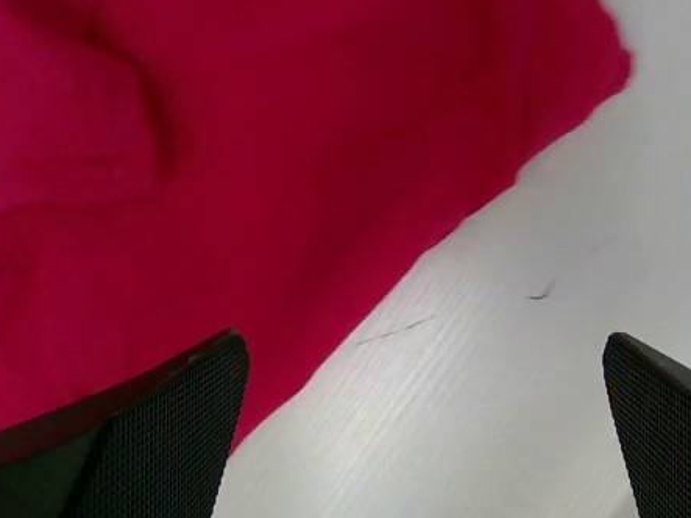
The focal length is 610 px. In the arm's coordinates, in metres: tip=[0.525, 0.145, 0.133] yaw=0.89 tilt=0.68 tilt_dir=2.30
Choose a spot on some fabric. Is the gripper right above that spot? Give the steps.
Fabric: pixel (217, 109)
Where the gripper would land: (393, 263)
Error right in the picture ~ -0.065 m
Error up in the picture ~ 0.060 m
Picture right, in the arm's axes = (cos(yaw), sin(yaw)) = (cos(0.89), sin(0.89)) = (0.629, 0.777)
Picture up, in the arm's axes = (-sin(yaw), cos(yaw)) = (-0.777, 0.629)
Move = error right * picture right + error up * picture up = -0.065 * (0.629, 0.777) + 0.060 * (-0.777, 0.629) = (-0.088, -0.013) m
New position = tip + move = (0.525, 0.145) + (-0.088, -0.013) = (0.437, 0.132) m
Distance to move = sqrt((-0.088)**2 + (-0.013)**2) = 0.089 m
Lined up (within 0.02 m)? 0.089 >= 0.02, so no
